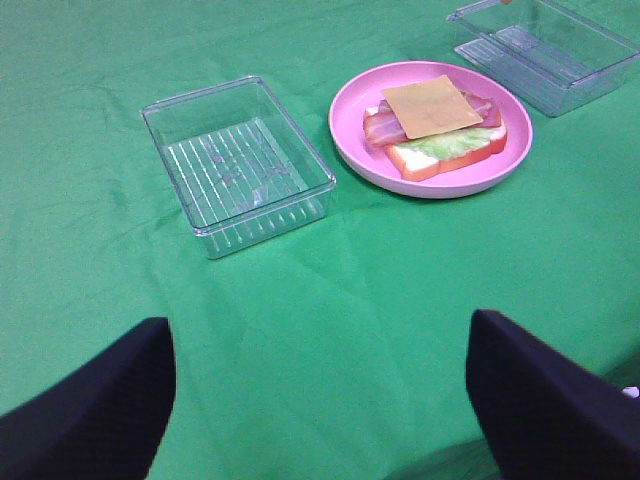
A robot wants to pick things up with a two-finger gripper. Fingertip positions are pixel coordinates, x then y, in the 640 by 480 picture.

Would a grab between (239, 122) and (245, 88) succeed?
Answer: Yes

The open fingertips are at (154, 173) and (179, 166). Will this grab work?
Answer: Yes

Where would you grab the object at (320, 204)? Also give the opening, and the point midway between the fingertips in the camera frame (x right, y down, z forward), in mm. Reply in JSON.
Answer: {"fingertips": [[258, 135], [288, 102]], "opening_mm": 66, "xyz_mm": [-49, -110, 546]}

